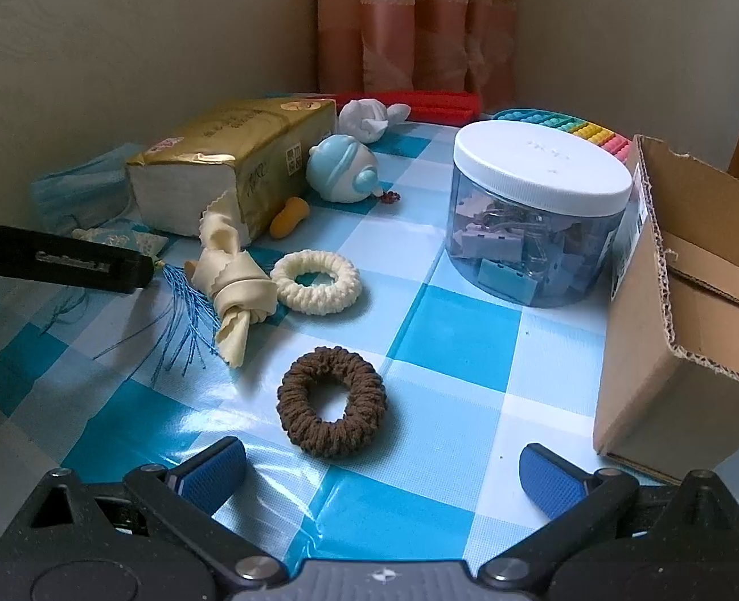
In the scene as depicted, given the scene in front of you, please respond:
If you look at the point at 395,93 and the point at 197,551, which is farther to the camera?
the point at 395,93

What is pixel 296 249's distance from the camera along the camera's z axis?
0.257 metres

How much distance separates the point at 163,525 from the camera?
6.4 centimetres

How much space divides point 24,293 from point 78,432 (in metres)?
0.160

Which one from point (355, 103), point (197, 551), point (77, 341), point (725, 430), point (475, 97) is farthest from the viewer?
point (475, 97)

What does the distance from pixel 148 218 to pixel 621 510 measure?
0.307m

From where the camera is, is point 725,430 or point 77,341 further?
point 77,341

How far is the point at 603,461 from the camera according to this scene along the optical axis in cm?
14.4

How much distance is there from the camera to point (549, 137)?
22.2 centimetres

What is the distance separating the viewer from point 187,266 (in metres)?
0.221

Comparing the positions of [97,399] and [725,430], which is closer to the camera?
[725,430]

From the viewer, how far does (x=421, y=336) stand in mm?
199

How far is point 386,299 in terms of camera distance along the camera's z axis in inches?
8.66

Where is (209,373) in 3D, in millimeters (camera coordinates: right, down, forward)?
(-74, 32, 183)

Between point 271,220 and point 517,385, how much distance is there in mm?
182

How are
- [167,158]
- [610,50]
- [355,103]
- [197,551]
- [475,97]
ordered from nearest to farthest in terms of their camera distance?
[197,551] → [167,158] → [355,103] → [475,97] → [610,50]

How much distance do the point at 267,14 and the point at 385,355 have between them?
563 mm

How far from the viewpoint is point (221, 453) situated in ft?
0.382

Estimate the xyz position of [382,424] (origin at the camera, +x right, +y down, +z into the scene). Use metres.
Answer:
(0.005, 0.049, 0.163)

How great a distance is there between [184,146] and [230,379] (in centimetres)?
15.8

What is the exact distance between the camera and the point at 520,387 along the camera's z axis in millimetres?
176

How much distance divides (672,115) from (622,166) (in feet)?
3.353

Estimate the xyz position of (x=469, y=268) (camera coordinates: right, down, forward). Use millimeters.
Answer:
(55, -18, 229)
